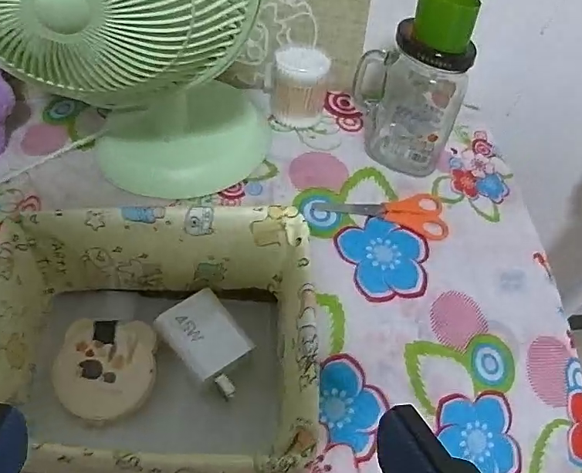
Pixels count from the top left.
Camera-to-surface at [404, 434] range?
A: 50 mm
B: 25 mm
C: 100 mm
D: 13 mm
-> C: 100 mm
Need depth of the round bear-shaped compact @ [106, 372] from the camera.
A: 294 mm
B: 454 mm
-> A: 294 mm
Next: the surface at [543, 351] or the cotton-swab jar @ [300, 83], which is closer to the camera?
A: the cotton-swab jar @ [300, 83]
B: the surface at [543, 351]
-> B: the surface at [543, 351]
